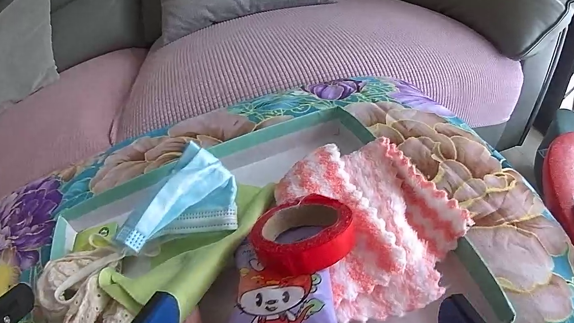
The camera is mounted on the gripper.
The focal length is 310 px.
Suppose each object is pasted where the other one was. Is the red tape roll now to the left or right of the blue face mask?
=> left
On a slide of this picture viewed from its printed side, which way from the red tape roll is the blue face mask, left or right?
=> left
